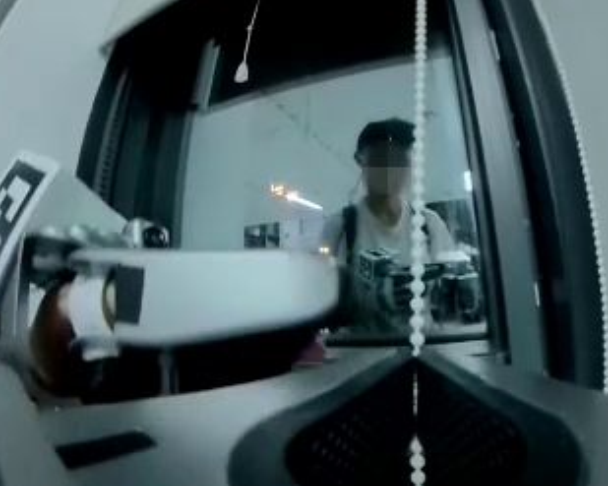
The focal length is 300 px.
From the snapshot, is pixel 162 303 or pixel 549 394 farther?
pixel 162 303

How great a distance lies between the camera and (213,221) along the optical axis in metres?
0.667

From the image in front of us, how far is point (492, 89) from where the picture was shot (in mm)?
232

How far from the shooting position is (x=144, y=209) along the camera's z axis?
2.099 feet

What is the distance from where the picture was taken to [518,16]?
188mm

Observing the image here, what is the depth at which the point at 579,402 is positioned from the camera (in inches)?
1.91

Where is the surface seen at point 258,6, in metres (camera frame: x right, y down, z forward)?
(-0.139, -0.505, 0.568)

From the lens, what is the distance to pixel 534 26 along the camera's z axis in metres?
0.180

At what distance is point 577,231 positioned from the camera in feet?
0.530

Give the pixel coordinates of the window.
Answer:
[290, 209]

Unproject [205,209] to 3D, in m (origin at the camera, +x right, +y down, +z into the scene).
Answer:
(-0.218, -0.069, 0.684)

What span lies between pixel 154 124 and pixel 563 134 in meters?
0.753

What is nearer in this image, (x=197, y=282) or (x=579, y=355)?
(x=197, y=282)

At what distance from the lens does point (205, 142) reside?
27.62 inches

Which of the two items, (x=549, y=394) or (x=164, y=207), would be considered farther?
(x=164, y=207)

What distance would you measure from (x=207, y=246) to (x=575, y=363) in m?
0.661

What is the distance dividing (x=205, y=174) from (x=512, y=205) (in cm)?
63.7

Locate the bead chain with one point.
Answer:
(418, 111)

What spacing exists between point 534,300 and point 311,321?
0.219 m
